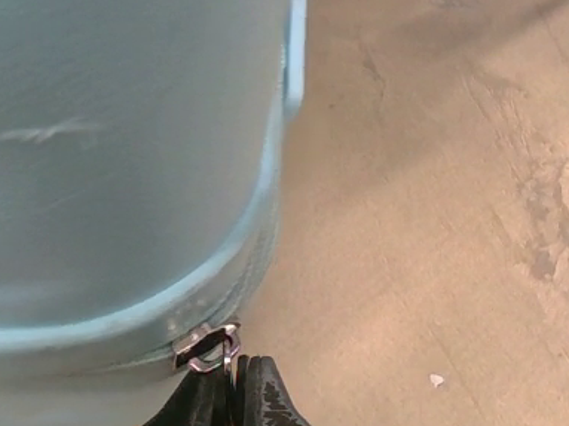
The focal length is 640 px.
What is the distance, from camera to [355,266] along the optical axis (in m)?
0.272

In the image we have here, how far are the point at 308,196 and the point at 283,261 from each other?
0.035 meters

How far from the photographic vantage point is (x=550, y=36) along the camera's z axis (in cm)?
37.2

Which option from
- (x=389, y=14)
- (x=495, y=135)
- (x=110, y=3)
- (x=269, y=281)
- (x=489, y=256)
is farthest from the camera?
(x=389, y=14)

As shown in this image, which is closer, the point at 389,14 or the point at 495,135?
the point at 495,135

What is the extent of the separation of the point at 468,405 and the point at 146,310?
18.9cm

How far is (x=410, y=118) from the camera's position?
1.053ft

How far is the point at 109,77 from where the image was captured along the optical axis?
0.068 m

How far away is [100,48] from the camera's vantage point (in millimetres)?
65

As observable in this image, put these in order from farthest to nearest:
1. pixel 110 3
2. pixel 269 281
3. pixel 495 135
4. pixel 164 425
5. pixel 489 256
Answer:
pixel 495 135, pixel 489 256, pixel 269 281, pixel 164 425, pixel 110 3

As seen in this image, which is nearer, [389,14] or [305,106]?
[305,106]

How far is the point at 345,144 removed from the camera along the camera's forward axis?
1.001ft

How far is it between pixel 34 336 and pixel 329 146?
22.0cm

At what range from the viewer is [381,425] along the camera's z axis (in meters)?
0.239

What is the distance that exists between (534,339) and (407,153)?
0.336 ft

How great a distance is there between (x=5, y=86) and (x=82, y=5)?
0.042 feet

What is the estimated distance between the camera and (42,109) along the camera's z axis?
0.069 m

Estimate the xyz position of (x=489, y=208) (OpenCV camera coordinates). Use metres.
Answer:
(0.096, -0.002, 0.302)

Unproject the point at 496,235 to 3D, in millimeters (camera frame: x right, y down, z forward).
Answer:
(97, 11, 294)

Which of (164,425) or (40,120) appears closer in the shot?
(40,120)

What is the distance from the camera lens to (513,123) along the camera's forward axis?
0.332 metres

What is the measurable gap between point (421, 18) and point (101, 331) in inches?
12.12

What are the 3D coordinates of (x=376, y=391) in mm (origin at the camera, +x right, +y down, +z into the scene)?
(36, 70, 246)
